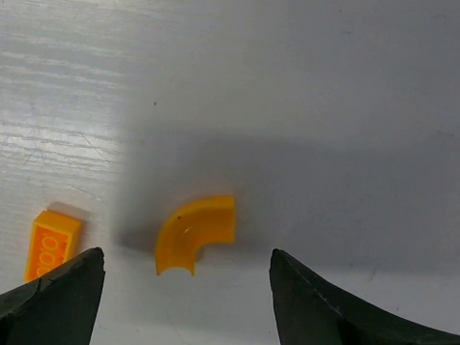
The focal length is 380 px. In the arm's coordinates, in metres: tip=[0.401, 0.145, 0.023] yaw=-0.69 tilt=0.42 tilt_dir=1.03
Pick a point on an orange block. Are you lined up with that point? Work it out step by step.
Orange block: pixel (53, 244)
Spot straight below the gripper: (186, 253)
Error right in the picture: about -0.052 m
Error up in the picture: about 0.005 m
Picture right, in the arm's axes = (cos(yaw), sin(yaw)) = (cos(-0.69), sin(-0.69)) = (0.771, -0.637)
Picture up, in the arm's axes = (-sin(yaw), cos(yaw)) = (0.637, 0.771)
Move = error right * picture right + error up * picture up = -0.052 * (0.771, -0.637) + 0.005 * (0.637, 0.771) = (-0.037, 0.037) m
Goal = tip + move = (0.401, 0.145) + (-0.037, 0.037) = (0.364, 0.182) m
Length of the move = sqrt((-0.037)^2 + 0.037^2) = 0.052 m
Lined up (within 0.02 m)? 0.052 >= 0.02, so no
